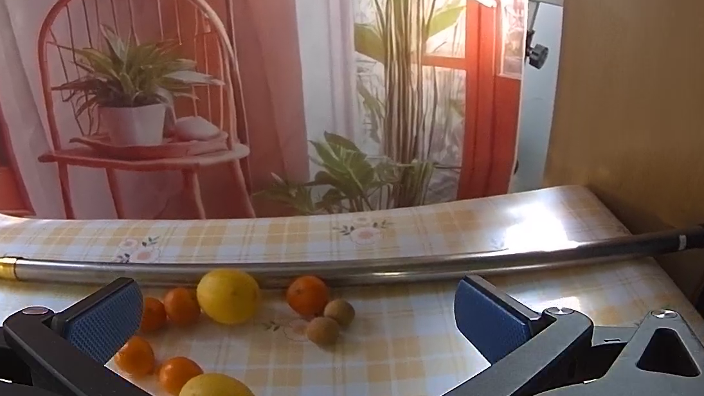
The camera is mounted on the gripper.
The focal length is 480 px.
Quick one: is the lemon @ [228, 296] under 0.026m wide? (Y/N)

N

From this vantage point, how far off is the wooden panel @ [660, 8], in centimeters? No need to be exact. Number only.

45

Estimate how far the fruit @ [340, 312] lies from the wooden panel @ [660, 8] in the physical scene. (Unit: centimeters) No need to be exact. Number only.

53

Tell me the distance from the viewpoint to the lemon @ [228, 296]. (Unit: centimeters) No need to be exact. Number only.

43

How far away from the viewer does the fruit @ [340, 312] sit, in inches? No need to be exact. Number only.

17

